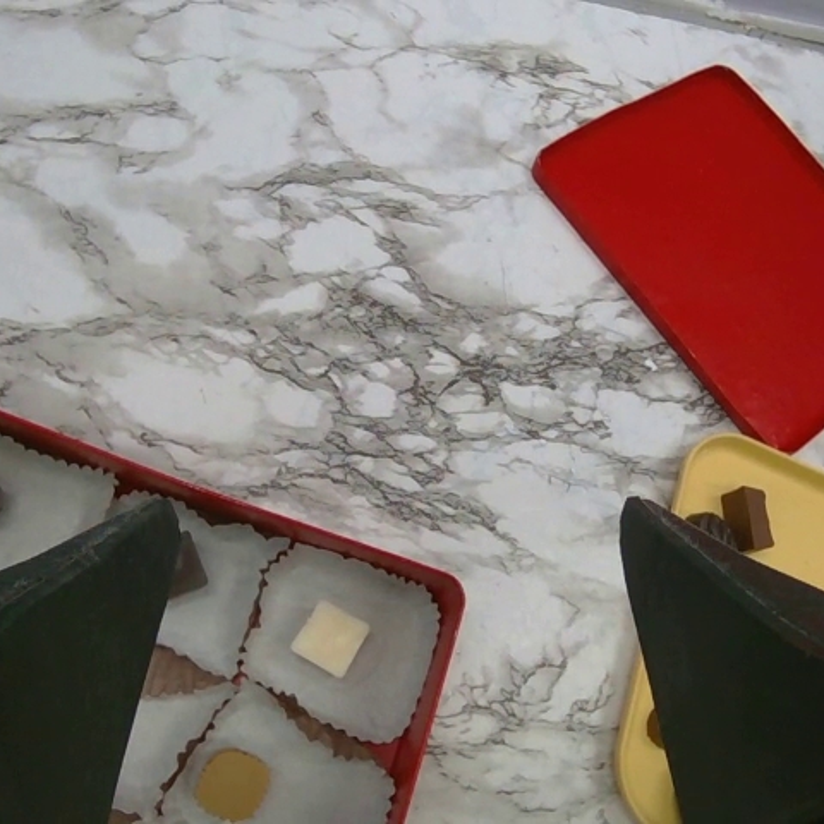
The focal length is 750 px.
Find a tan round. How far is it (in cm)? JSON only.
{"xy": [232, 785], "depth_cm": 30.7}
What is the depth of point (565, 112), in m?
0.514
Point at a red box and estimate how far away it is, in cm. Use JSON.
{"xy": [455, 593], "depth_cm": 32.3}
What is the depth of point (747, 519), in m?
0.404
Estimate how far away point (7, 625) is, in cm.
8.8
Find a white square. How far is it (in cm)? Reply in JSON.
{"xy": [330, 637], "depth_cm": 33.7}
